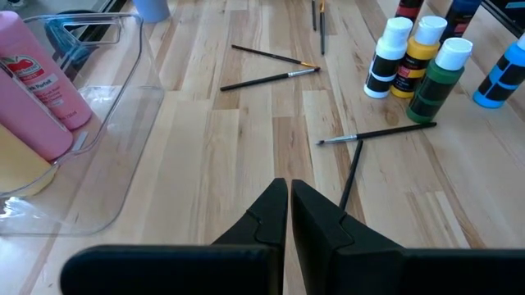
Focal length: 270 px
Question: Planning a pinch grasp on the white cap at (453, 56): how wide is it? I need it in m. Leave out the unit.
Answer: 0.028

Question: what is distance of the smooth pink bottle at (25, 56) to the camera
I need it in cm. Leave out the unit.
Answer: 27.2

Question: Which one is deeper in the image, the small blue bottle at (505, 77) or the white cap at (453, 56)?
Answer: small blue bottle

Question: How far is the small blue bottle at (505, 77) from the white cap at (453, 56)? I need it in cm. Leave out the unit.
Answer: 10.3

